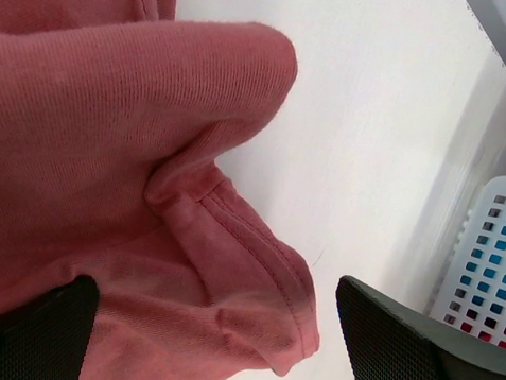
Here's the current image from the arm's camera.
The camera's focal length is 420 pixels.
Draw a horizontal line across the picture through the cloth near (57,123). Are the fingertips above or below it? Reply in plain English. The fingertips appear below the cloth near (57,123) in the picture.
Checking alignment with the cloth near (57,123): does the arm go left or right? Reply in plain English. For alignment with the cloth near (57,123), the direction of travel is left.
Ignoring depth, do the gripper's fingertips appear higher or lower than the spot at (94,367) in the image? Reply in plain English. In the image, the gripper's fingertips appear higher than the spot at (94,367).
